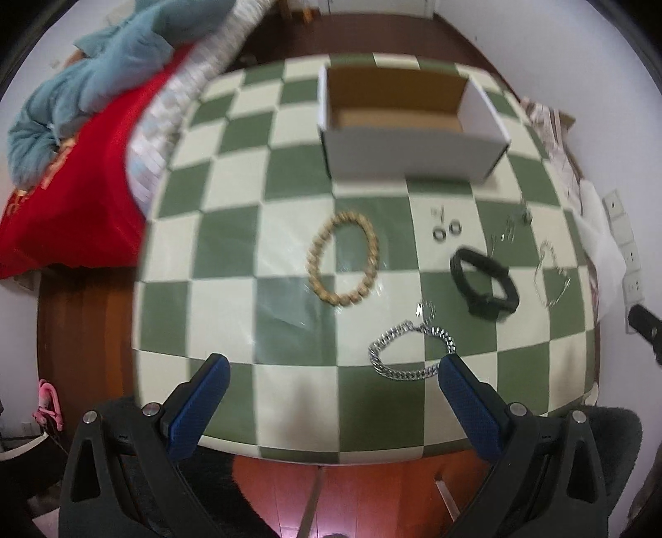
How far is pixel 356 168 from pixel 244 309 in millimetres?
174

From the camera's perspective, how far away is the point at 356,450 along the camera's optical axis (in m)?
0.188

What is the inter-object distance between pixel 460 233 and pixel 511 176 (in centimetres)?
12.6

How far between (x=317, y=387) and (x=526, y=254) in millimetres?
254

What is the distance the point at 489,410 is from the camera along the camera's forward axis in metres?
0.066

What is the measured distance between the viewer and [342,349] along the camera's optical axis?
0.211 m

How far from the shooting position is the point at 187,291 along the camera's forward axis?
23.3cm

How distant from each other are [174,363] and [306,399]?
5.64 inches

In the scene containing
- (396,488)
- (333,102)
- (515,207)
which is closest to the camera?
(515,207)

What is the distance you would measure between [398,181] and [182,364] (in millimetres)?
293

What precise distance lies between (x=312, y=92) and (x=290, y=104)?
38mm

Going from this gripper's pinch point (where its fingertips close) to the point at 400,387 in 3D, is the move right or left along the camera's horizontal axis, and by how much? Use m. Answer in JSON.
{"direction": "right", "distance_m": 0.058}

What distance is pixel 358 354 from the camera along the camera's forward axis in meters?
0.209

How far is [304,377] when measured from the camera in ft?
0.681

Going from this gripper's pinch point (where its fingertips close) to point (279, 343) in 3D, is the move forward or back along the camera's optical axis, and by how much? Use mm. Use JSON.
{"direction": "forward", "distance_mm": 85}

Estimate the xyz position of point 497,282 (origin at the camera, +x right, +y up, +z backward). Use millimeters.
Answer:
(161, -1, -212)

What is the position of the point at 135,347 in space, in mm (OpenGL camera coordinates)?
(-232, -78, -223)

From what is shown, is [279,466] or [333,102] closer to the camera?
[333,102]

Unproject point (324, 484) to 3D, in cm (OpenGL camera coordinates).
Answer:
(-2.4, -56.8, -53.8)

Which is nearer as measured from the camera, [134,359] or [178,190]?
[134,359]

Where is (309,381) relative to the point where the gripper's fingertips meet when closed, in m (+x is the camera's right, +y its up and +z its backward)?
(-0.020, -0.052, -0.076)

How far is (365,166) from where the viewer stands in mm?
231

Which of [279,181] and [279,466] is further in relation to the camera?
[279,466]

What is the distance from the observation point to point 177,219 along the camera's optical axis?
255 mm

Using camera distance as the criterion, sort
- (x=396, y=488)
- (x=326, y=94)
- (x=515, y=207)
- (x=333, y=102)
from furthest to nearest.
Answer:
(x=396, y=488) → (x=333, y=102) → (x=515, y=207) → (x=326, y=94)

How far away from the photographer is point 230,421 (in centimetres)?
20.1

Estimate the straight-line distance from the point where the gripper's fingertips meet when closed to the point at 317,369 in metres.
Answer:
0.089
